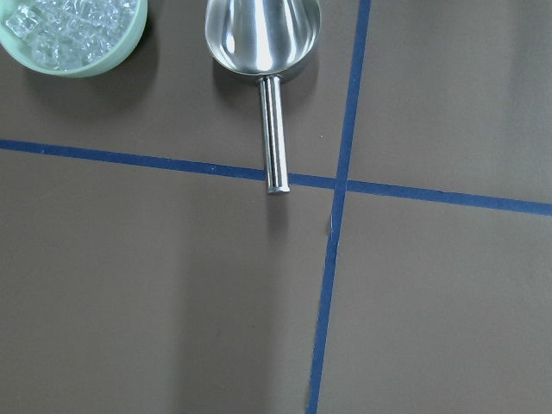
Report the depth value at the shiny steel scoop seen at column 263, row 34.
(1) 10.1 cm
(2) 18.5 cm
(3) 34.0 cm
(3) 34.0 cm
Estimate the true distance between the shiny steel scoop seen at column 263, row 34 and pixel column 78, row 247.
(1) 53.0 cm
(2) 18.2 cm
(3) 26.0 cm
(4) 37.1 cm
(3) 26.0 cm
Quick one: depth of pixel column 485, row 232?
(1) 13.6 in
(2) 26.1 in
(1) 13.6 in
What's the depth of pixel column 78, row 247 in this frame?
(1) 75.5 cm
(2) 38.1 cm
(2) 38.1 cm
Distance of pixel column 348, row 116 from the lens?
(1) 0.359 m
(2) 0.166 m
(1) 0.359 m
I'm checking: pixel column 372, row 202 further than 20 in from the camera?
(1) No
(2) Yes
(1) No
